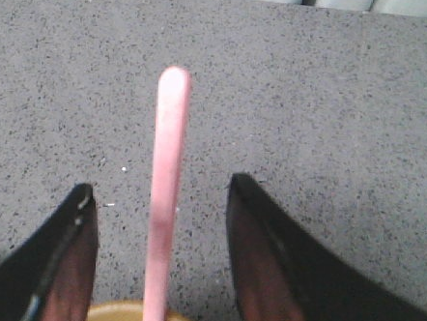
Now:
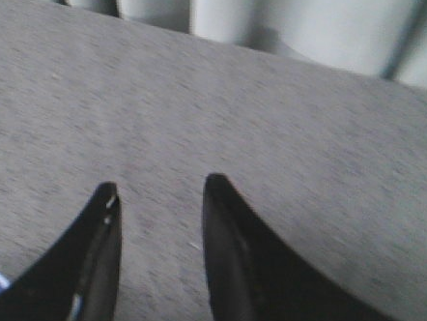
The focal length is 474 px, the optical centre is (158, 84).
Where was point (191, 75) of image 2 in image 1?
[99, 24]
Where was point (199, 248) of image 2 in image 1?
[113, 205]
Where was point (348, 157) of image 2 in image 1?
[268, 89]
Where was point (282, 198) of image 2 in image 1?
[201, 141]
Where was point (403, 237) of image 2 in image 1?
[327, 165]
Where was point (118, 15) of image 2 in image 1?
out of view
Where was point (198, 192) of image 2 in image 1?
[112, 147]
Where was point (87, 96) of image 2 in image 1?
out of view
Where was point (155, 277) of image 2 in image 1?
hidden
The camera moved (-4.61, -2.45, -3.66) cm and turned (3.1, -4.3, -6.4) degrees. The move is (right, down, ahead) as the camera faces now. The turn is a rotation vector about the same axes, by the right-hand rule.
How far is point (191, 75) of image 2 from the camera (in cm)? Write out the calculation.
Match in image 1: (99, 24)
Lens distortion: small
Corrected for the turn = (99, 24) rotated by (-3.1, 4.3, 6.4) degrees = (141, 46)
Shift in x = 141 - 191 = -50 px
Pixels from centre = 141 - 158 = -17 px
Depth = (focal length * move right - pixels from centre * move ahead) / shift = (474 * (-4.61) - (-17) * (-3.66)) / (-50) = (-2185.14 - 62.22) / (-50) = -2247.36 / (-50) = 44.9 cm
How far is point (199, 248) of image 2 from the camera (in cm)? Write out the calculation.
Match in image 1: (113, 205)
Lens distortion: small
Corrected for the turn = (113, 205) rotated by (-3.1, 4.3, 6.4) degrees = (133, 228)
Shift in x = 133 - 199 = -66 px
Pixels from centre = 133 - 158 = -25 px
Depth = (focal length * move right - pixels from centre * move ahead) / shift = (474 * (-4.61) - (-25) * (-3.66)) / (-66) = (-2185.14 - 91.5) / (-66) = -2276.64 / (-66) = 34.5 cm
